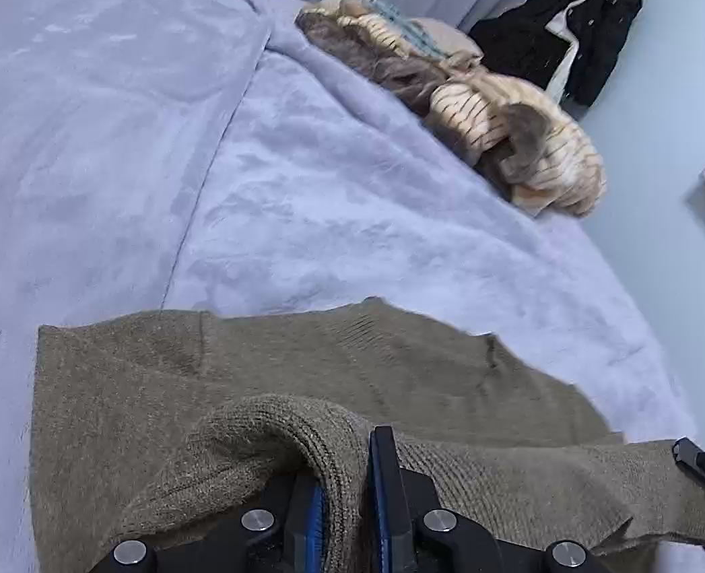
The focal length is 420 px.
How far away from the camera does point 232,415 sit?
0.108 metres

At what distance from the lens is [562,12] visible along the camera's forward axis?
1.289 metres

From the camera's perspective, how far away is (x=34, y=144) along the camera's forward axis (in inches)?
8.91

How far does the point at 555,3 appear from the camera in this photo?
4.206 feet

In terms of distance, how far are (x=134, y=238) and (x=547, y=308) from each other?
0.382 meters

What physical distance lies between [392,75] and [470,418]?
0.595 metres

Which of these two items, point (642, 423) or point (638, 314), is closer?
point (642, 423)

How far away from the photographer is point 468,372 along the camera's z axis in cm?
29.5

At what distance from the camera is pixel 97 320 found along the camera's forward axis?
0.634 feet

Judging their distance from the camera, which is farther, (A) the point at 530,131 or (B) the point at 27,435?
(A) the point at 530,131

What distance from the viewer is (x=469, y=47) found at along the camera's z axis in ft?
2.985

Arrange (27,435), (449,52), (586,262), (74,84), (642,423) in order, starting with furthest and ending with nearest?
(449,52) → (586,262) → (642,423) → (74,84) → (27,435)

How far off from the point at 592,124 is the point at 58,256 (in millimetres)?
1899

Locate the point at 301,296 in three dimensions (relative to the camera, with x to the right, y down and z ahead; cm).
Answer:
(-3.3, 0.6, 27.0)

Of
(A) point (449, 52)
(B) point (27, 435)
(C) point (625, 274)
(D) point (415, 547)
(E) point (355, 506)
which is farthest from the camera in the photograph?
(C) point (625, 274)

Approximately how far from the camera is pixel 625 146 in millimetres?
1343

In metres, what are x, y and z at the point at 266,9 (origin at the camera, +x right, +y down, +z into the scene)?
(-0.192, -0.640, 0.787)

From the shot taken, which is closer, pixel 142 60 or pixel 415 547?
pixel 415 547

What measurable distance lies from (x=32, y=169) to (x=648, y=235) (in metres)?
1.627

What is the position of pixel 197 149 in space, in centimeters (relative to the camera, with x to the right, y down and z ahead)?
(-12.7, -11.7, 31.7)

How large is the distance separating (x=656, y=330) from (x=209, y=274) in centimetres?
142.9

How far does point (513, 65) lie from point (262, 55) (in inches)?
49.52

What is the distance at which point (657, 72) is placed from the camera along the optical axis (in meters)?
1.195
